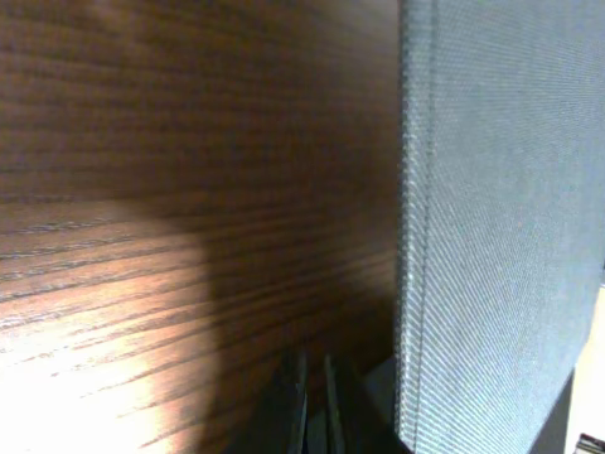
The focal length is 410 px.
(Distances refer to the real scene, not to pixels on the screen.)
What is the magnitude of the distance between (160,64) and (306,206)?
0.079 m

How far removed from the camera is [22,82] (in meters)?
0.102

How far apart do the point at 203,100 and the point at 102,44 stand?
0.033 meters

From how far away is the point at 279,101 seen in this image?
6.29 inches

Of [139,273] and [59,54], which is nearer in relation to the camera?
[59,54]

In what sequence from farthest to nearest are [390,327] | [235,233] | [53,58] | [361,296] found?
[390,327] → [361,296] → [235,233] → [53,58]

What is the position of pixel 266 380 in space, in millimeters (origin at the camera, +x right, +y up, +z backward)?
(-15, -64, -171)

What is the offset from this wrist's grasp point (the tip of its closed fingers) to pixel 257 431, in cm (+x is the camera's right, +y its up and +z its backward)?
(-1.0, 0.4, 3.6)

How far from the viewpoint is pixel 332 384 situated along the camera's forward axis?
0.075 m

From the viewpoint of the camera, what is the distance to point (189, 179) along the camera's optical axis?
137 millimetres

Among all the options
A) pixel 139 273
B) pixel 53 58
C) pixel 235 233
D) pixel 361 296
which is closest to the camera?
pixel 53 58

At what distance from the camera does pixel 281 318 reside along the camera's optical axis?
6.81 inches

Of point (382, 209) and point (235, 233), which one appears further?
point (382, 209)

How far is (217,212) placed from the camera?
14.5 cm

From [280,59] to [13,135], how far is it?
0.305 feet

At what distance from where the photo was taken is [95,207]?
11.7 cm

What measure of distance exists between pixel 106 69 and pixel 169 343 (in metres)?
0.086

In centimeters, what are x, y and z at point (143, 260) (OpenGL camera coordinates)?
(-4.9, -1.0, -12.8)

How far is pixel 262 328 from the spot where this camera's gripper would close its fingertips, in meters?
0.074

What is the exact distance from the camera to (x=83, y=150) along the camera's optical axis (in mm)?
114

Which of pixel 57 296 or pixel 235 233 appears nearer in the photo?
pixel 57 296

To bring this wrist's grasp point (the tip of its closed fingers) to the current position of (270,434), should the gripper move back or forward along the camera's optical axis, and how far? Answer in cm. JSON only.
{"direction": "back", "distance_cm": 3.6}

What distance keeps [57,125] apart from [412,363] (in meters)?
0.106

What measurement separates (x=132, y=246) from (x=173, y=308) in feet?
0.084

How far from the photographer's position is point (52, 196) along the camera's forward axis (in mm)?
110

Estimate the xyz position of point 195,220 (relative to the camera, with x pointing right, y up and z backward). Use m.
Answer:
(-0.036, 0.002, -0.140)

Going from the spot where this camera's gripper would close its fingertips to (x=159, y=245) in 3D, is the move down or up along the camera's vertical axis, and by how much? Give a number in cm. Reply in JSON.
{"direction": "up", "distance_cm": 2.8}
